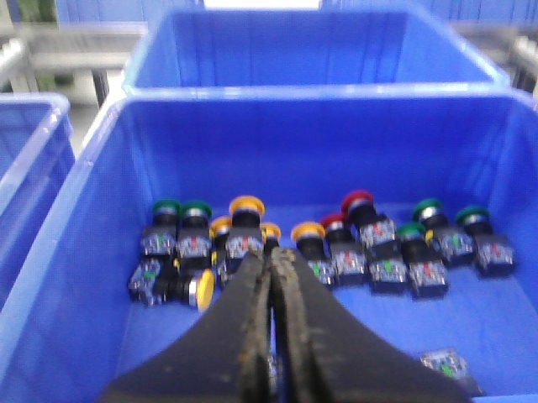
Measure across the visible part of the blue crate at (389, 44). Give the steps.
True span ≈ 43.5 cm
Edge pixels: (135, 51), (469, 43)
Span in pixels = sqrt((469 - 135)^2 + (51 - 43)^2) = 334 px
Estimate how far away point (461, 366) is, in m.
0.34
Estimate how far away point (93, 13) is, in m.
1.35
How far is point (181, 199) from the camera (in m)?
0.50
